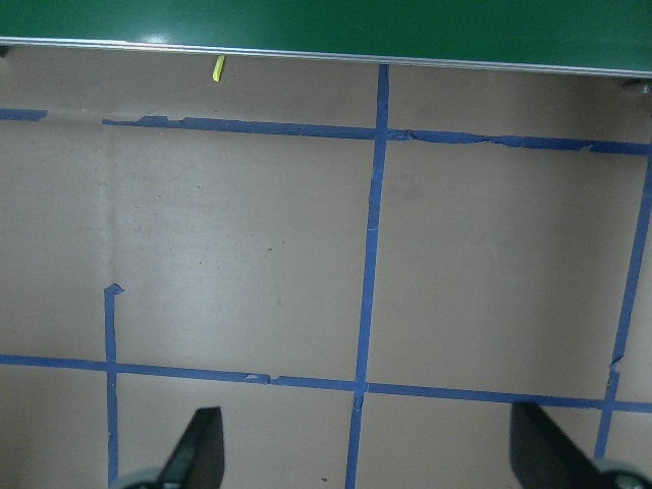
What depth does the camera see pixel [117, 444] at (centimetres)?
48.0 cm
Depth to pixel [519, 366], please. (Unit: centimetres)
44.6 cm
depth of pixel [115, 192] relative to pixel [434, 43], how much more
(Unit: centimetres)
9.6 cm
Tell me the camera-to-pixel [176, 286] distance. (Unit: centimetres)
44.7 cm
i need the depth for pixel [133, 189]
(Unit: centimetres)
43.2 cm
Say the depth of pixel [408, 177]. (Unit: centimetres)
41.9 cm
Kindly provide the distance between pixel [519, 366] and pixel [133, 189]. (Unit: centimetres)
39.5 cm
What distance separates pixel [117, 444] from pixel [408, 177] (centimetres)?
39.4 cm
